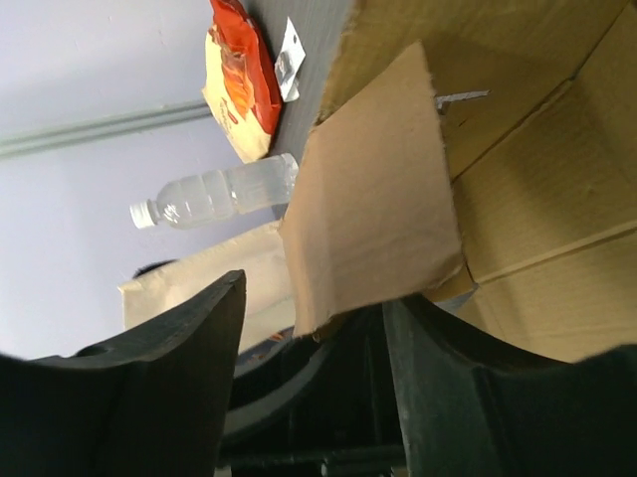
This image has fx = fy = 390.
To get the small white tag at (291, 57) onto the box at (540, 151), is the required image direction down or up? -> down
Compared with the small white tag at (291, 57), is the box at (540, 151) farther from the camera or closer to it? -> closer
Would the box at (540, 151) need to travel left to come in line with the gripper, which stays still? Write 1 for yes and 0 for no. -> 1
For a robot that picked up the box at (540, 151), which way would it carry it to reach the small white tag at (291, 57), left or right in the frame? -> left
